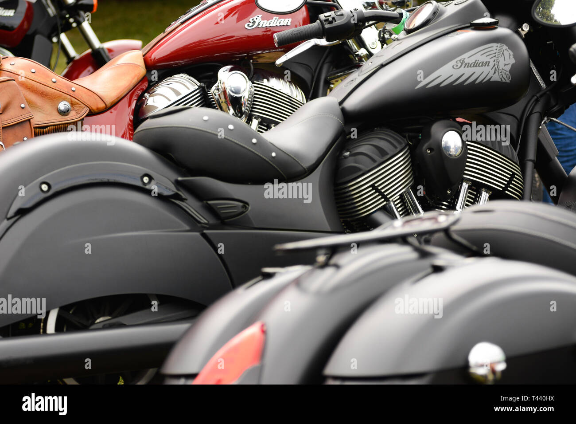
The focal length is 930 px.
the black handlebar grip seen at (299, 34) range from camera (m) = 2.60
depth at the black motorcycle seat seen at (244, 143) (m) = 2.31
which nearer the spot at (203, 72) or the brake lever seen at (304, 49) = brake lever seen at (304, 49)
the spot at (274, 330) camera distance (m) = 1.70
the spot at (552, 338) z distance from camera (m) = 1.70
